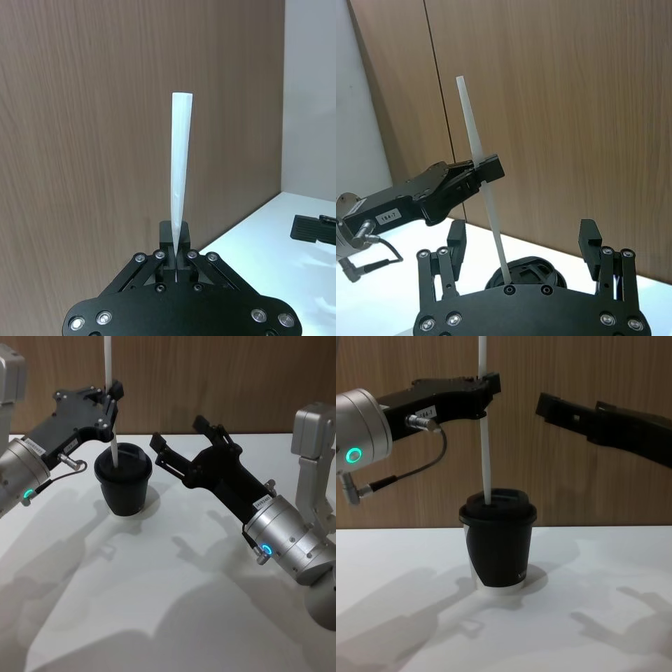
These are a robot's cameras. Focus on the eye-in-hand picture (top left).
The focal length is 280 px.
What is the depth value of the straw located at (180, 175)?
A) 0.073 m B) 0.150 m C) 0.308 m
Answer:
B) 0.150 m
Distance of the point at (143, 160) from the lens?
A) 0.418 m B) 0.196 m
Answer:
A) 0.418 m
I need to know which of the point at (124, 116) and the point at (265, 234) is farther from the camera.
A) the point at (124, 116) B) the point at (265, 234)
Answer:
B) the point at (265, 234)
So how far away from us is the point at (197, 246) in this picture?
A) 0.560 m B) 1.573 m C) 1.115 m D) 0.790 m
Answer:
A) 0.560 m
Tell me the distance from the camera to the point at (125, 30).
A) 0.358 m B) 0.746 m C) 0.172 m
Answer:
A) 0.358 m
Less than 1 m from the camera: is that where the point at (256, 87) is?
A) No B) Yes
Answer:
B) Yes
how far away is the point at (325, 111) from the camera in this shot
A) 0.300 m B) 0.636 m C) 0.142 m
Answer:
B) 0.636 m
